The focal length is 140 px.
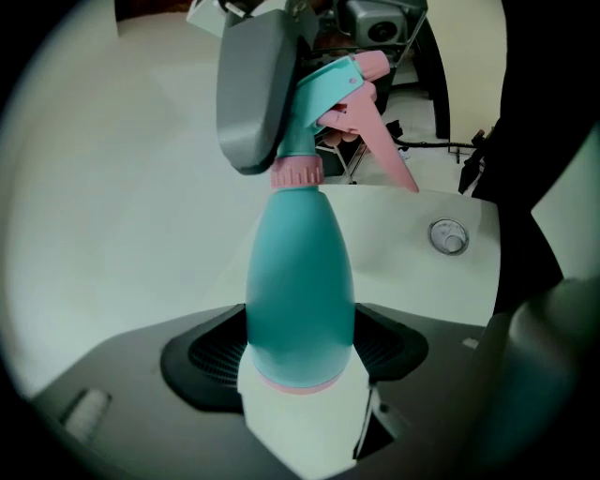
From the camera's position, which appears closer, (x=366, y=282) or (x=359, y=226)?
(x=366, y=282)

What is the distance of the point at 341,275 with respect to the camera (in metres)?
0.065

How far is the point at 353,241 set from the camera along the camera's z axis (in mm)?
251

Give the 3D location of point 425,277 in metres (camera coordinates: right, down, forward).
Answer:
(0.173, 0.057, 0.155)

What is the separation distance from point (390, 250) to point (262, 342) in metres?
0.220

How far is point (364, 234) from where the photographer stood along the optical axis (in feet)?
0.809

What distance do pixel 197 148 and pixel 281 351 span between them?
1.026 meters

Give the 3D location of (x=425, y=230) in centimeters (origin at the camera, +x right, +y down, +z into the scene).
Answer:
(20.2, -1.1, 18.7)

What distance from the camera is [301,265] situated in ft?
0.197

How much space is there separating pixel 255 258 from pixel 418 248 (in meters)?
0.232

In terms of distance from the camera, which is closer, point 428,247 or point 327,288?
point 327,288

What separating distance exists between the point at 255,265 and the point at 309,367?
0.062m

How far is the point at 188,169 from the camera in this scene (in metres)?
0.650

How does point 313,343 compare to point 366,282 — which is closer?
point 313,343

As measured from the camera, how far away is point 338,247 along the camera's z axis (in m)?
0.066

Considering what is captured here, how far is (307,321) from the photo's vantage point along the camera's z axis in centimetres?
5.9

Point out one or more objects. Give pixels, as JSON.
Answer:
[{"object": "pink collar", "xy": [297, 172]}, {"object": "round metal disc", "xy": [448, 235]}]

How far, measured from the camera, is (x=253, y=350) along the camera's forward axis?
0.215ft
